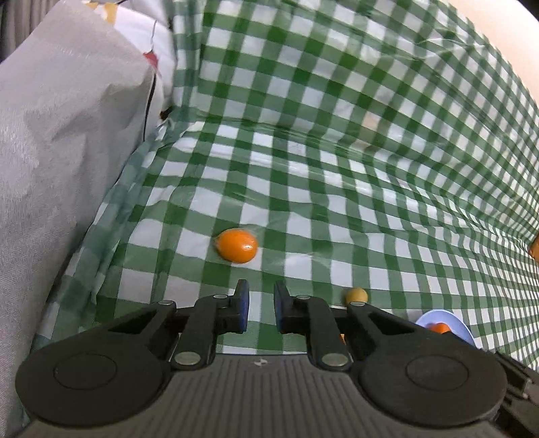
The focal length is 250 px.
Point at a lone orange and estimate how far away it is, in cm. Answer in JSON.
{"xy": [237, 250], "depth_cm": 24.5}
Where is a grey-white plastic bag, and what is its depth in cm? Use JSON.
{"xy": [67, 151], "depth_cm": 15.1}
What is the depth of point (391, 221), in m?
0.382
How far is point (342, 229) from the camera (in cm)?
33.4
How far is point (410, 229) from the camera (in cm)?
38.4
